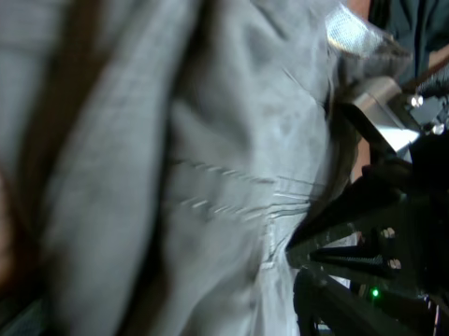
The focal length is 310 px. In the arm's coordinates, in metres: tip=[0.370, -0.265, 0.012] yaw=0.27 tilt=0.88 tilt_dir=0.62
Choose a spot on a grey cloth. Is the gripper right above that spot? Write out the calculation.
Grey cloth: at (174, 146)
Spot straight below the gripper: (173, 269)
Offset right in the image ~ 0.006 m
Offset up in the image ~ 0.039 m
Image right, in the arm's axes = (cos(yaw), sin(yaw)) = (cos(0.27), sin(0.27)) = (0.964, 0.267)
Image up, in the arm's axes = (-sin(yaw), cos(yaw)) = (-0.267, 0.964)
Move = offset right * image right + offset up * image up = 0.006 * (0.964, 0.267) + 0.039 * (-0.267, 0.964) = (-0.005, 0.039) m
Goal = tip + move = (0.370, -0.265) + (-0.005, 0.039) = (0.365, -0.226) m
Length of the move = sqrt((-0.005)**2 + 0.039**2) = 0.039 m
Lined up (within 0.02 m)? 0.039 >= 0.02, so no
